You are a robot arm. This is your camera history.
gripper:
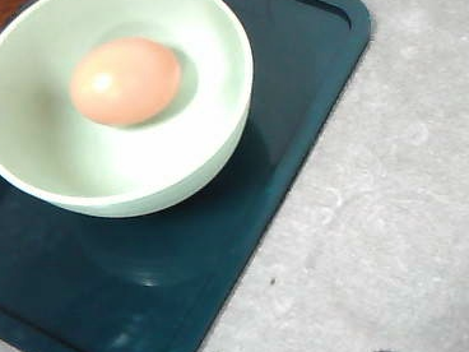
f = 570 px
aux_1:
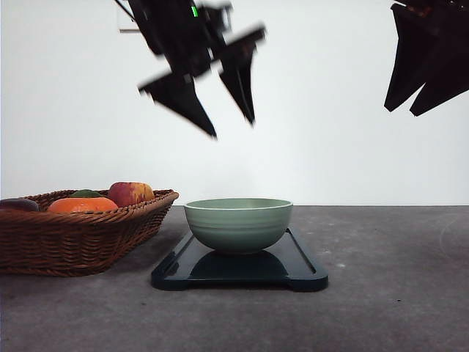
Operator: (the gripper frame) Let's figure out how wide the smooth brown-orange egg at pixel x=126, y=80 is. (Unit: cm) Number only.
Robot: 5.8
